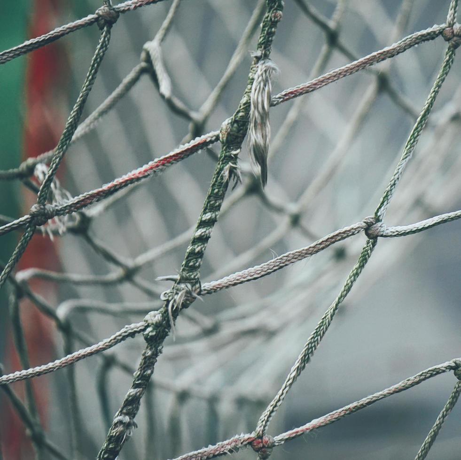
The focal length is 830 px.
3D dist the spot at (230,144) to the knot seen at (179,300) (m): 0.08
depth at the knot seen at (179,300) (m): 0.43
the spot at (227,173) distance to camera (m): 0.43
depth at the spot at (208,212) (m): 0.43
